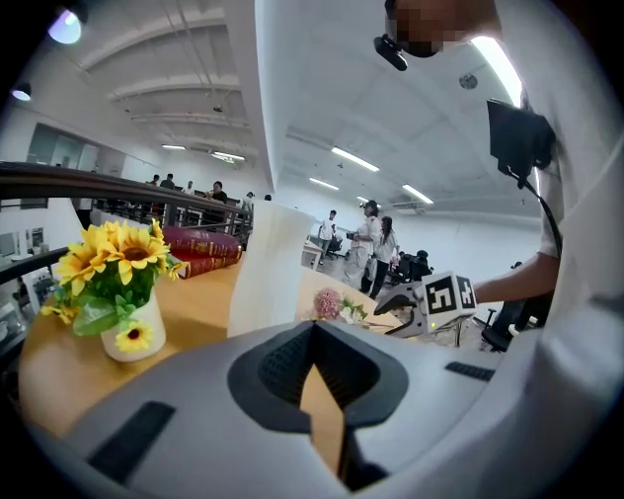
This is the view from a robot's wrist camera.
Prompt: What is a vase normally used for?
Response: It is used to hold and display flowers.

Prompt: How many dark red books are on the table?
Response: Two

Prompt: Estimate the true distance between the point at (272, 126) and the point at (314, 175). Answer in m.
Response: 3.79

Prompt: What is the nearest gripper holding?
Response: Nothing

